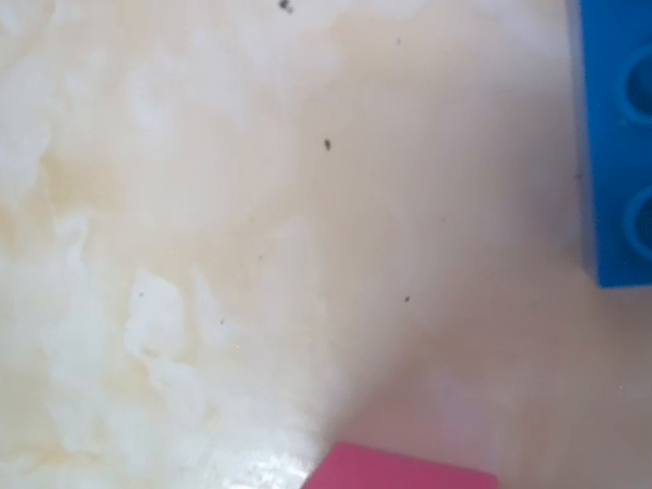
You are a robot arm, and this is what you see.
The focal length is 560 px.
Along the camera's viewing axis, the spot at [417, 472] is 9.9 centimeters out.
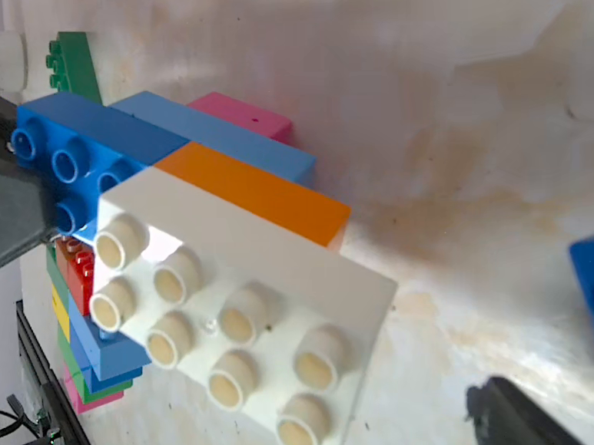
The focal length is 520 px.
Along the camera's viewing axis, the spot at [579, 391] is 12.0 centimeters out.
